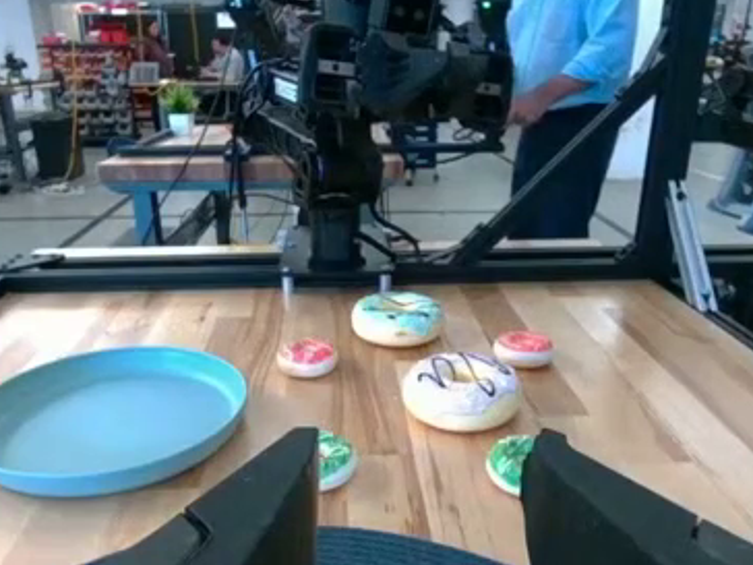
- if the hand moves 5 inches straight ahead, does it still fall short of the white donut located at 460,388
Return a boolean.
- True
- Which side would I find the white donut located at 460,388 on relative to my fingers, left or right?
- Right
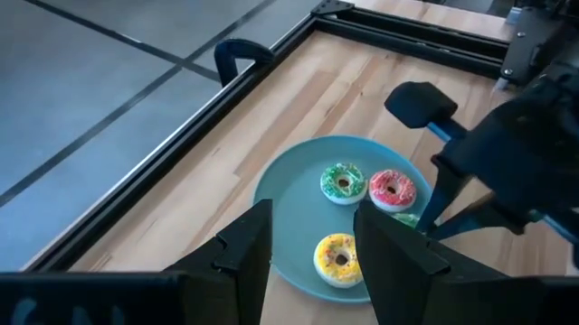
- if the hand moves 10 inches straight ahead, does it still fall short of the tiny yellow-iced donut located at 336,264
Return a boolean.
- False
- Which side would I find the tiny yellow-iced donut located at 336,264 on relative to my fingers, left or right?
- Right
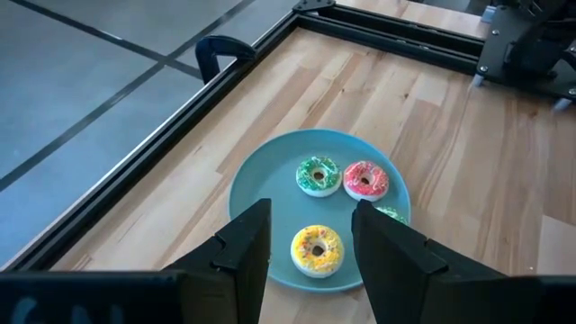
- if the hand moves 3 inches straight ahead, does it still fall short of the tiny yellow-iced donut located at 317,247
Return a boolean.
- True
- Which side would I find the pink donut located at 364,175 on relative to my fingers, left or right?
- Right
